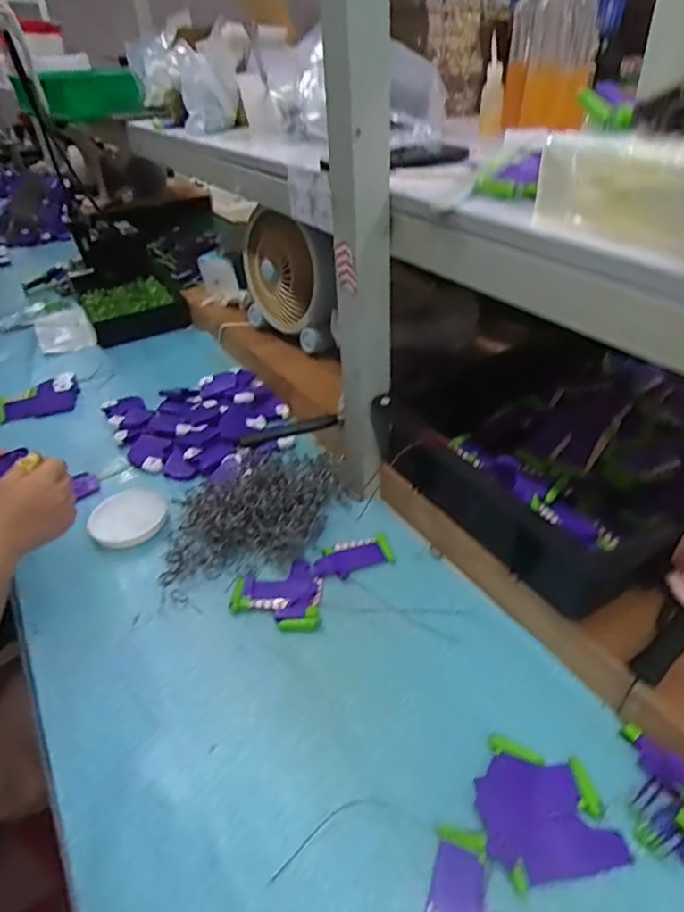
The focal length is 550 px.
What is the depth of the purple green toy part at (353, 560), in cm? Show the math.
Opposite edges: (314, 572), (388, 545)
Physical span ≈ 9.0 cm
Span in pixels = √((388 − 314)² + (572 − 545)²) = 79 px
Depth = focal length × physical span / span in pixels = 550 × 9.0 / 79 = 62.7 cm
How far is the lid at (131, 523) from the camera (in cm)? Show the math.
Opposite edges: (91, 538), (166, 501)
Physical span ≈ 10.5 cm
Span in pixels = √((166 − 91)² + (538 − 501)²) = 84 px
Depth = focal length × physical span / span in pixels = 550 × 10.5 / 84 = 68.8 cm
